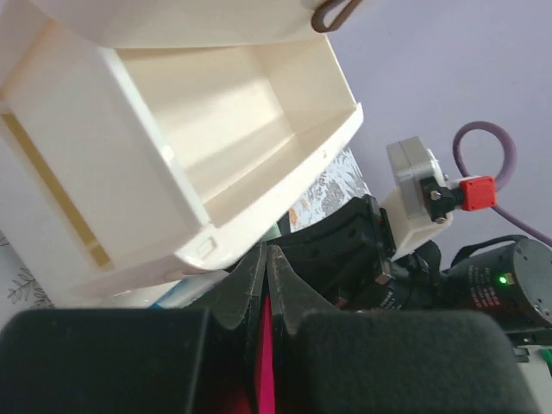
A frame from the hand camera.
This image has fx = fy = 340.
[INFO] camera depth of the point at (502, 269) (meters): 0.211
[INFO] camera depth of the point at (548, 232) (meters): 0.690
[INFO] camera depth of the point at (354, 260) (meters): 0.234
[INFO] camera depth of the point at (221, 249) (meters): 0.134
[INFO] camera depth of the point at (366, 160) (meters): 0.763
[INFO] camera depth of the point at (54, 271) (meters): 0.182
